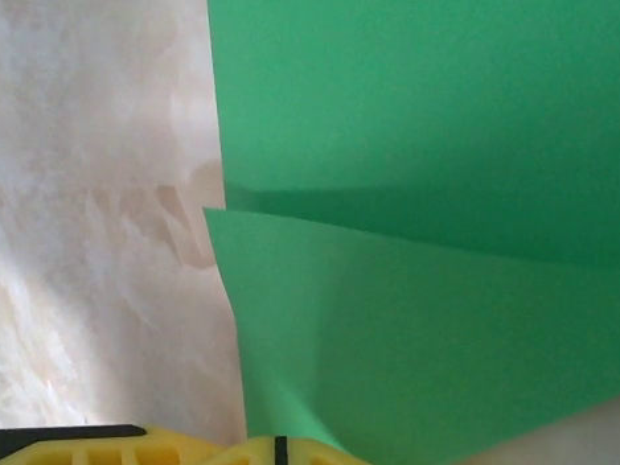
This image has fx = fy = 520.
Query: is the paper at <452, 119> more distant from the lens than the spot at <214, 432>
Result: No
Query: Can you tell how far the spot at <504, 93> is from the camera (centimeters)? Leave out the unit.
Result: 7.4
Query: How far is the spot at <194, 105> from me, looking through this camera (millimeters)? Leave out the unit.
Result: 118
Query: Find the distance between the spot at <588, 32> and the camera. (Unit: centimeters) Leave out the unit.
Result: 6.6
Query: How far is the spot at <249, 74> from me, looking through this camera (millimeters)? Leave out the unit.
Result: 105
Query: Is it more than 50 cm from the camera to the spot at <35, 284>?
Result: No
